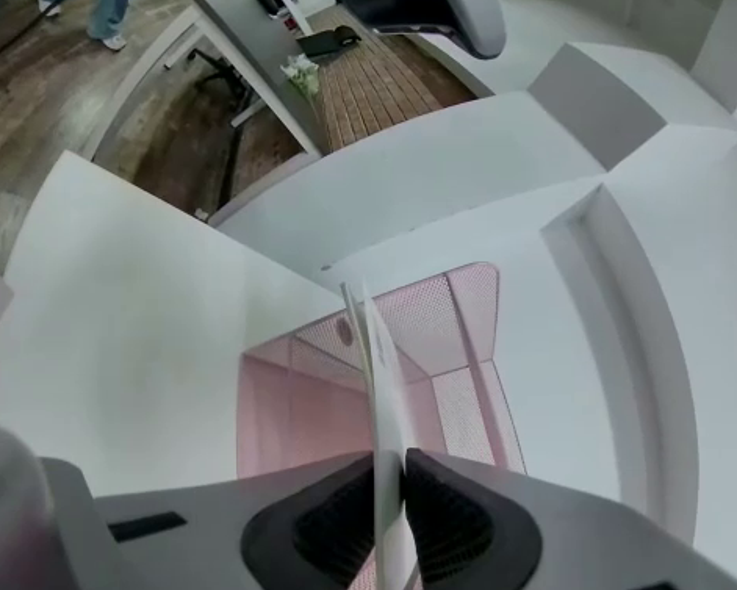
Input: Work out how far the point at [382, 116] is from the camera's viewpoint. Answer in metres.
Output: 1.014 m.
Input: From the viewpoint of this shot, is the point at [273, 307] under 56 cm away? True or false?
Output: True.
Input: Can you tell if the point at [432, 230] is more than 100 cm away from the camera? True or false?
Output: False.
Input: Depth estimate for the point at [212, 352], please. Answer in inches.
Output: 9.1 in.
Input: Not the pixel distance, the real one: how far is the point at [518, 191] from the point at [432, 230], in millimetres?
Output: 218 mm.
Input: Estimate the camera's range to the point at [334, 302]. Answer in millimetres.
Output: 552 mm.
